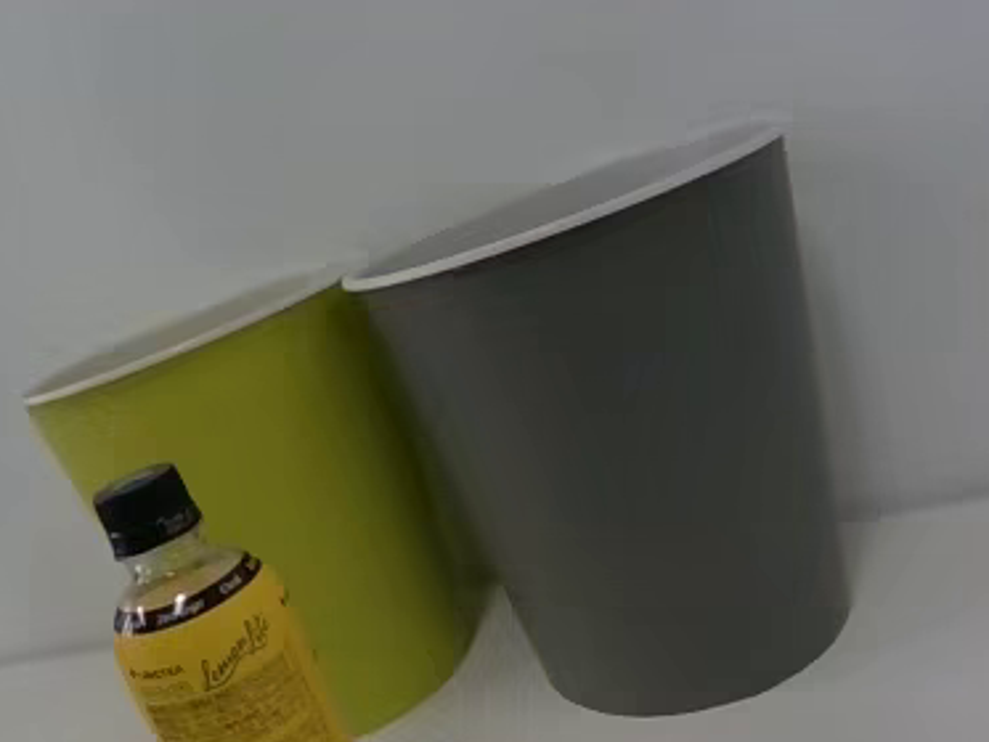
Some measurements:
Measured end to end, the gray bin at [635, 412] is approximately 28 centimeters.
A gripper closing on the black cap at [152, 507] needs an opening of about 3 centimeters.
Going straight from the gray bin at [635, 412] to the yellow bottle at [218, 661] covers 19 centimeters.
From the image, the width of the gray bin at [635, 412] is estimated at 16 centimeters.
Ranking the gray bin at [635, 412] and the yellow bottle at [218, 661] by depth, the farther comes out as the gray bin.
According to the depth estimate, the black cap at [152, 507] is 34 centimeters from the camera.
